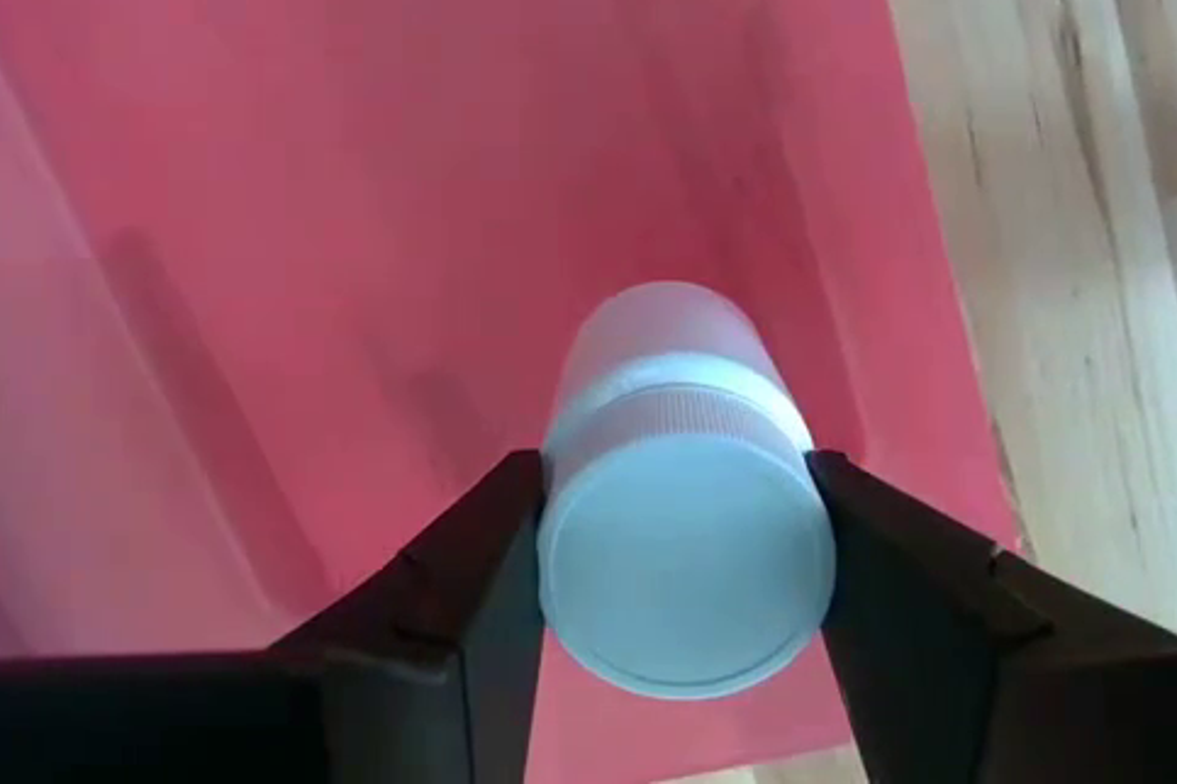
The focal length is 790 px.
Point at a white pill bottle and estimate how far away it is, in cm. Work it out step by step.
Location: (671, 432)
Opposite edges: (547, 491), (817, 491)
Size in pixels = 817 - 547 = 270 px
Real size ≈ 3.0 cm
Depth = focal length · real size / size in pixels = 790 · 3.0 / 270 = 8.8 cm
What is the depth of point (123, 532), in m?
0.18
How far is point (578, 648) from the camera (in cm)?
9.2
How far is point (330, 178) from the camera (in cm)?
18.4
